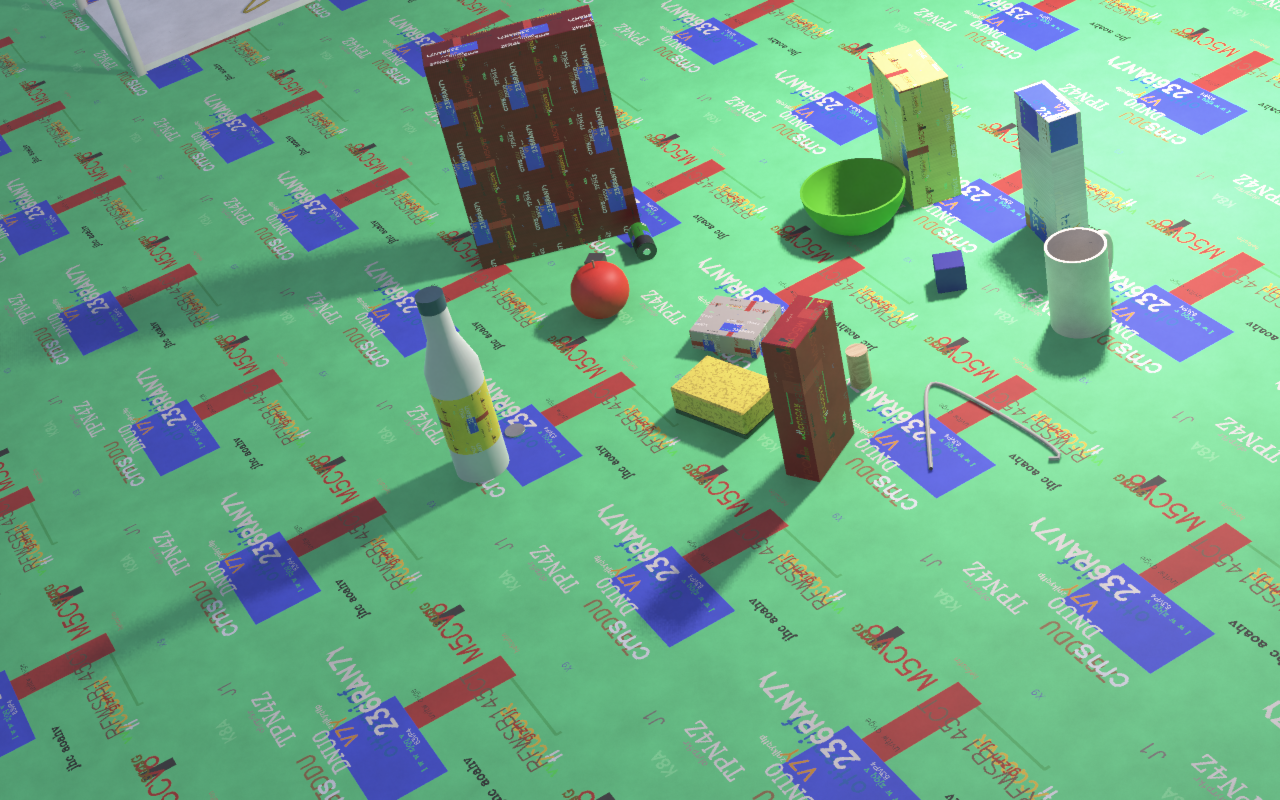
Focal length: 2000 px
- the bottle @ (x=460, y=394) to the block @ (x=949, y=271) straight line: 58 cm
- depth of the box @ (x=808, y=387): 199 cm
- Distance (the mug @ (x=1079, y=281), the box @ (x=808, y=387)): 34 cm
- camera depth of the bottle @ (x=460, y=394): 210 cm
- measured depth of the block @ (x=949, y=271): 226 cm
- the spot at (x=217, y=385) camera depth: 242 cm
